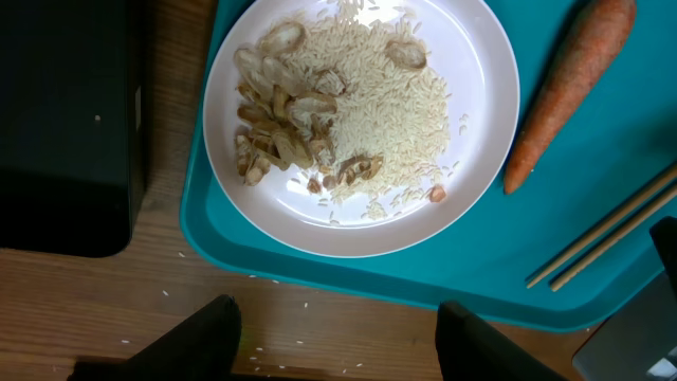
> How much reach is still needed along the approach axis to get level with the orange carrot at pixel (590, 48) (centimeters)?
roughly 13.1 cm
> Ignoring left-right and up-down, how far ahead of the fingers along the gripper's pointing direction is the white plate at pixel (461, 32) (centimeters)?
roughly 14.1 cm
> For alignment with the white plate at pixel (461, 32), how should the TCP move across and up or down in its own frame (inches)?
2.7 in to the right; 2.7 in up
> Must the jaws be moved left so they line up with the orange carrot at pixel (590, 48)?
no
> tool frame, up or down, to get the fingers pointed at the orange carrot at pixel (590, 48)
up
